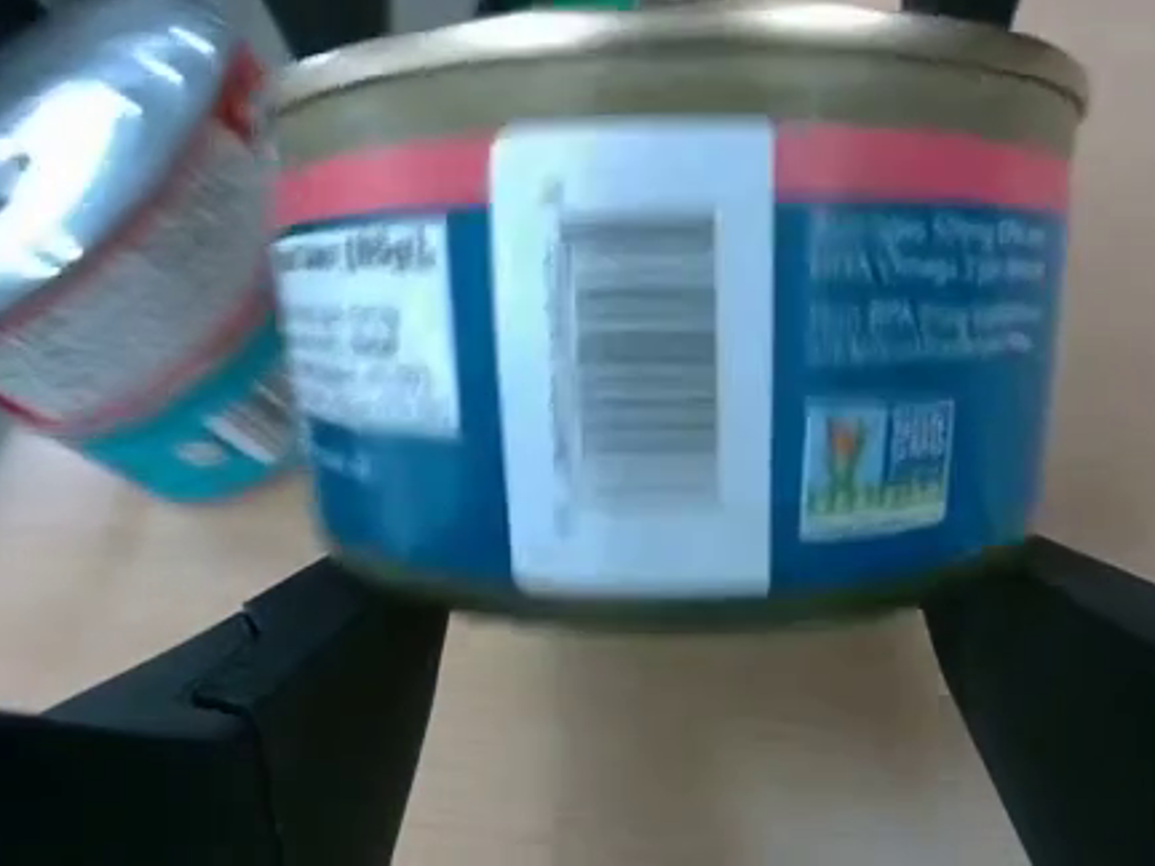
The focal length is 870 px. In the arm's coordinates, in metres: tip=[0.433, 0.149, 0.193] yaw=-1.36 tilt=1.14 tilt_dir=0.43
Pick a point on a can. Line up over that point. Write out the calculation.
Can: at (664, 346)
Where the gripper would land: (684, 543)
Offset right in the picture ≈ 0.016 m, ignoring height (the point only appears left of the landing spot because of the viewpoint)
Offset up in the picture ≈ -0.015 m, ignoring height (the point only appears above the landing spot because of the viewpoint)
Picture right, in the arm's axes = (cos(yaw), sin(yaw)) = (cos(-1.36), sin(-1.36)) = (0.209, -0.978)
Picture up, in the arm's axes = (-sin(yaw), cos(yaw)) = (0.978, 0.209)
Move = offset right × picture right + offset up × picture up = 0.016 × (0.209, -0.978) + (-0.015) × (0.978, 0.209) = (-0.011, -0.019) m
Goal = tip + move = (0.433, 0.149) + (-0.011, -0.019) = (0.422, 0.130) m
Length of the move = √((-0.011)² + (-0.019)²) = 0.022 m
Lined up before the move (within 0.02 m)? 0.022 ≥ 0.02, so no
